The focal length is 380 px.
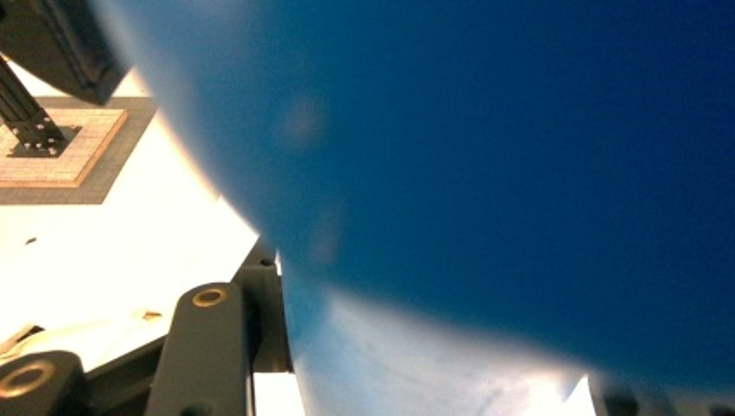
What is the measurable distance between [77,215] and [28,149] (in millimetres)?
202

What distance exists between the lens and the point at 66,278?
0.489m

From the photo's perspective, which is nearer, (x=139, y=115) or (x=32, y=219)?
(x=32, y=219)

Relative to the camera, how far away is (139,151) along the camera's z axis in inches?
25.78

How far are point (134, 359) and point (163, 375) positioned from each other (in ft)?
0.054

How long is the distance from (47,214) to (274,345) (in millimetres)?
653

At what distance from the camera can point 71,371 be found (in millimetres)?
63

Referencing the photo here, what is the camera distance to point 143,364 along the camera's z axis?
0.073 m

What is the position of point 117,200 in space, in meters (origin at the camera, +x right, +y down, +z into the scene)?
(-0.388, -0.011, 0.580)

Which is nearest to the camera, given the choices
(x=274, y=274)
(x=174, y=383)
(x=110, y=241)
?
(x=174, y=383)

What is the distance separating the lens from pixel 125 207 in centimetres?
57.1

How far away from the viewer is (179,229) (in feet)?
1.787

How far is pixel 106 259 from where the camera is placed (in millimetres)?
509

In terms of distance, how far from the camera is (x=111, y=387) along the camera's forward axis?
6.9 centimetres

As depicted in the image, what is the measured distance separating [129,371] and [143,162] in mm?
667

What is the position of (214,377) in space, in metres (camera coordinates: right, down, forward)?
(-0.025, 0.028, 0.062)

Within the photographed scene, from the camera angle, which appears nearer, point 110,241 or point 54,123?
point 110,241

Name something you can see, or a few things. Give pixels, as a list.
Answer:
- bottle (522, 174)
